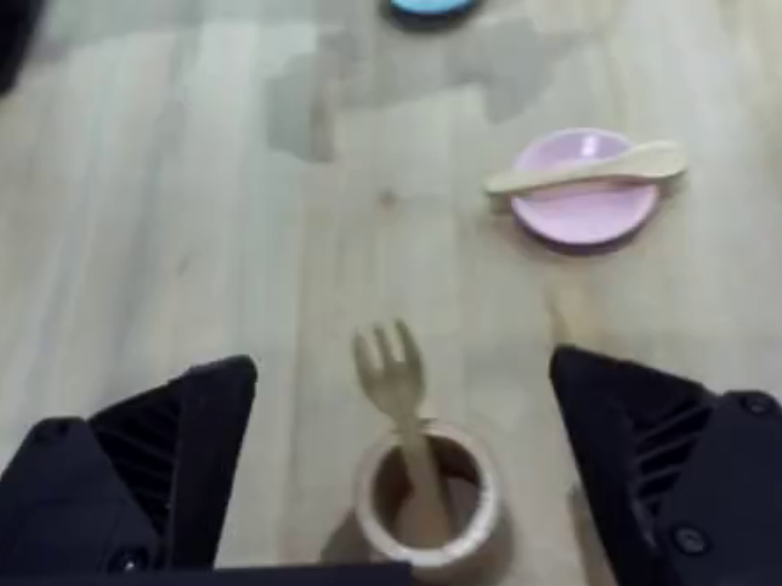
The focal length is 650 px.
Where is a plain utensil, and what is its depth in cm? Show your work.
Position in the image: (651, 161)
Edge pixels: (485, 190), (686, 156)
Size in the image = sqrt((686 - 485)^2 + (190 - 156)^2) = 204 px
True size ≈ 10.8 cm
Depth = focal length * true size / size in the image = 650 * 10.8 / 204 = 34.4 cm
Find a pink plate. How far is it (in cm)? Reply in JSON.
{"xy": [581, 215], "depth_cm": 35.7}
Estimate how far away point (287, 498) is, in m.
0.320
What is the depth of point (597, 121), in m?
0.391
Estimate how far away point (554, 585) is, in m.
0.284
